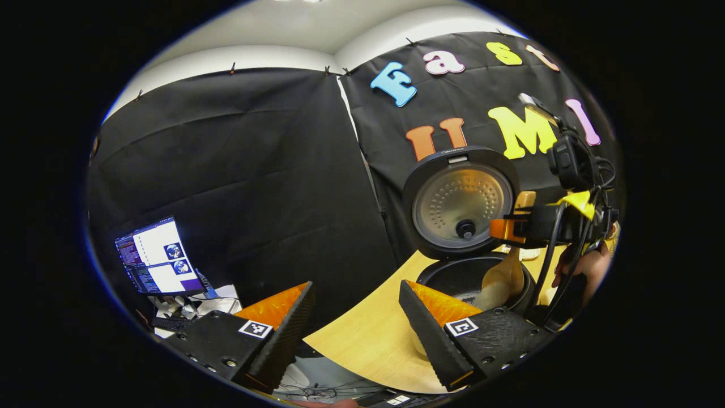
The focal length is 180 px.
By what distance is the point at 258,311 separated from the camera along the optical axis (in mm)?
82

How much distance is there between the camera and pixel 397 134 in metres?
0.906

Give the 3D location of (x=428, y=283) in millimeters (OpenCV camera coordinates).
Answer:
(129, 168, 296)

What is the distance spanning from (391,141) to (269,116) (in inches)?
26.59

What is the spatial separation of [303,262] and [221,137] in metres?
0.814

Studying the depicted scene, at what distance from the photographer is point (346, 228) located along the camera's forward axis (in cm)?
99.4

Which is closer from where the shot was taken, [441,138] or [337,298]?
[441,138]

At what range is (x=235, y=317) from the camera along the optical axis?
6.3 cm

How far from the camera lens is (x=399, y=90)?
0.821 metres

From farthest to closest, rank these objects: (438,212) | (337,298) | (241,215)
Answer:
(337,298) > (241,215) > (438,212)

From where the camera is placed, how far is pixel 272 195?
77.7 cm

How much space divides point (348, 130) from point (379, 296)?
0.989m

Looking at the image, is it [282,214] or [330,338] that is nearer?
[330,338]

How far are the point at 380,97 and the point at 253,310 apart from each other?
3.812 ft

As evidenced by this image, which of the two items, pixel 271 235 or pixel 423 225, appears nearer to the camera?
pixel 423 225

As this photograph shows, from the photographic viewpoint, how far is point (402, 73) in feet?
2.517

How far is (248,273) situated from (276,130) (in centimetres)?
81.3

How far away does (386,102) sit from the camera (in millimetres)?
889

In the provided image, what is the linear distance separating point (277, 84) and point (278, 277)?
1.196m

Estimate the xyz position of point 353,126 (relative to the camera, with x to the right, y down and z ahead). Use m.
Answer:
(-0.041, -0.564, 1.035)

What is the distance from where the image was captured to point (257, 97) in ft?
2.216

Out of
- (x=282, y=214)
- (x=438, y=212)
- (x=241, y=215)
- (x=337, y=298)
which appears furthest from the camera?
(x=337, y=298)

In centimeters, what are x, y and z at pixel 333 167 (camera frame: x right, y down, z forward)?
(-14.4, -23.4, 95.7)
